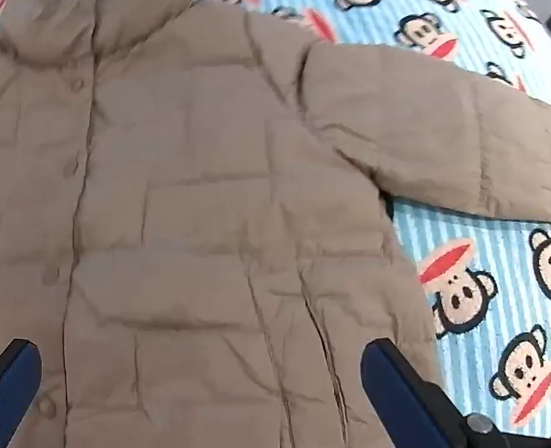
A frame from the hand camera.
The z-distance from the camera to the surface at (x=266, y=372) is 9.3 inches.
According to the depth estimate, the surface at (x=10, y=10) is 12.1 inches from the camera.
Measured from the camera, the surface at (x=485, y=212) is 11.8 inches away.
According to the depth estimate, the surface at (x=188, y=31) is 13.1 inches from the camera.
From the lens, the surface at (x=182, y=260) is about 10.4 inches away.
